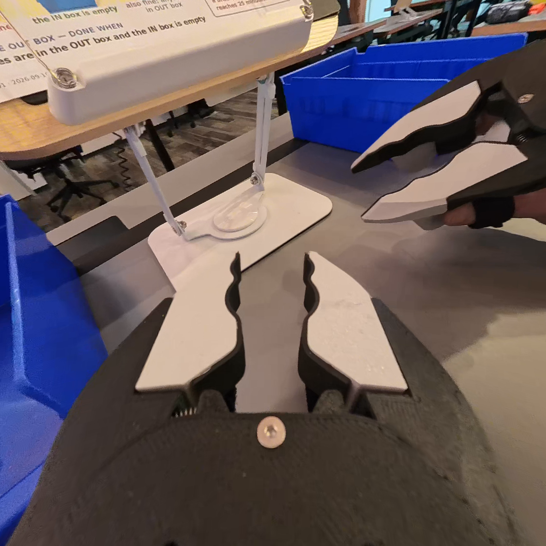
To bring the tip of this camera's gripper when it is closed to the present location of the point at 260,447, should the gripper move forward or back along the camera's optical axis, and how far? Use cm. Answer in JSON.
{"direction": "back", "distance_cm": 9.6}

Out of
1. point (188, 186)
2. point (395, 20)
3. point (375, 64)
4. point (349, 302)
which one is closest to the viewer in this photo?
point (349, 302)

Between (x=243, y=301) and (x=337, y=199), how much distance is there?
7.64 inches

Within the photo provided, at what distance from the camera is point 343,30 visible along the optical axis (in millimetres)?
2194

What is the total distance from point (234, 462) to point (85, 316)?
0.253 meters

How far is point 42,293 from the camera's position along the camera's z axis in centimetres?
16.8

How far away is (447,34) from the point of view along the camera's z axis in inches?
103.07

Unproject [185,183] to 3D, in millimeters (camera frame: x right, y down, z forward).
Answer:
(-164, -167, 428)

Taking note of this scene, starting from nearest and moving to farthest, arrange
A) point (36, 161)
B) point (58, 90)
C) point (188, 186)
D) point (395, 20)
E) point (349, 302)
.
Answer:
point (349, 302), point (58, 90), point (188, 186), point (36, 161), point (395, 20)

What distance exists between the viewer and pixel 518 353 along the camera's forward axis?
0.158m

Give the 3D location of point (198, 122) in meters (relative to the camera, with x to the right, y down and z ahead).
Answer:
(-1.201, -2.440, 3.713)

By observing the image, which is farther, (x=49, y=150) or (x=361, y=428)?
(x=49, y=150)

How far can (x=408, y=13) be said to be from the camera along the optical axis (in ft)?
8.359

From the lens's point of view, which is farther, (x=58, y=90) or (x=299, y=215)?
(x=299, y=215)

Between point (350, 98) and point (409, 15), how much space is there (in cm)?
366.2

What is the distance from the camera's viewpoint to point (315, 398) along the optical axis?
0.531ft

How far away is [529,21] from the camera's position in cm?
95.8

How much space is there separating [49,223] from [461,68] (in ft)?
10.216

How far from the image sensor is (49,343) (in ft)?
0.435

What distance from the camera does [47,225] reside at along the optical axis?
2.215 metres

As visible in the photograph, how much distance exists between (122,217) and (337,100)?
0.393m

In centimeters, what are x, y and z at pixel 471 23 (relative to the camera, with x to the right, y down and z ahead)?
(328.3, -412.5, 378.6)

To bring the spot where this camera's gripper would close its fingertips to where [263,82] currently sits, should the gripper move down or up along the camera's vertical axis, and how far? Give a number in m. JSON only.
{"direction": "up", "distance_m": 0.177}

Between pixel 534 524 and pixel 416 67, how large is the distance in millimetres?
590

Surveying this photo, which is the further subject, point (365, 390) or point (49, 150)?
point (49, 150)

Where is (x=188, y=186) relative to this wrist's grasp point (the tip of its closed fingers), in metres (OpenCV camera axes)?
(-0.154, -0.147, 0.275)

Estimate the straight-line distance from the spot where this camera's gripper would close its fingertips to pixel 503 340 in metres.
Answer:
0.178
